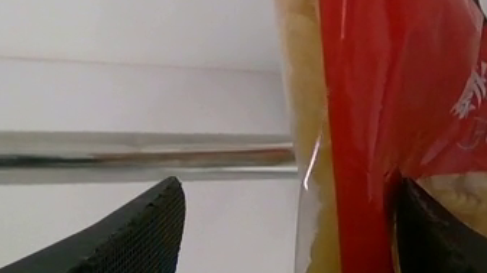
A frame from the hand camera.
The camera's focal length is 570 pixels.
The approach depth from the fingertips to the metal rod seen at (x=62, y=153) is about 6.7cm.
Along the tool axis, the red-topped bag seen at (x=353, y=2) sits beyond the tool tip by 0.9cm.
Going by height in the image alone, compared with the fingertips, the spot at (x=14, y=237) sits lower.
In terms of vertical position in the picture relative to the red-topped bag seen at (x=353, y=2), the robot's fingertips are further down.
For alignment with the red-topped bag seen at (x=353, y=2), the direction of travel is right.
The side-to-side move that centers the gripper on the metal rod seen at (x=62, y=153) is 10.4cm left.
